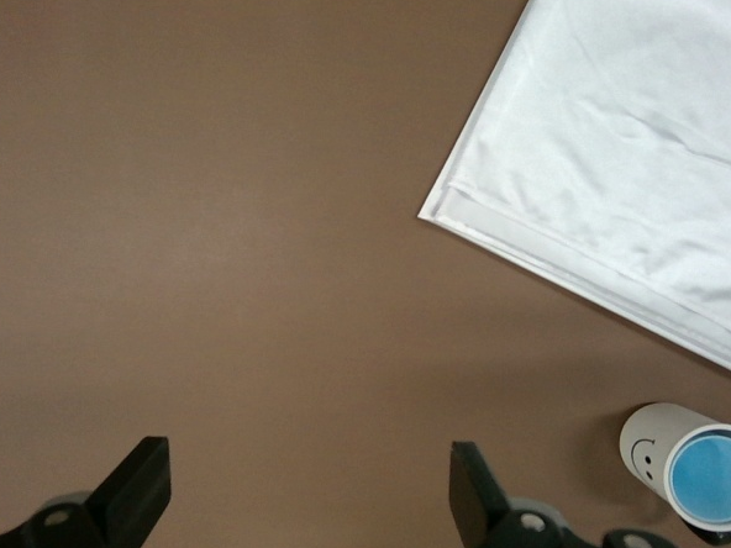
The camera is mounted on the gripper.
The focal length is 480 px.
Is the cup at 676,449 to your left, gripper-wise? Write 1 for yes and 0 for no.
0
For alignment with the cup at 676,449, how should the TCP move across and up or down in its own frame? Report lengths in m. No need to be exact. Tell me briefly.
You'd move 0.31 m right and 0.11 m down.
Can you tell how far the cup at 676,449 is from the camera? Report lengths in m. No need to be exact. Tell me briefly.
The cup at 676,449 is at a depth of 0.42 m.
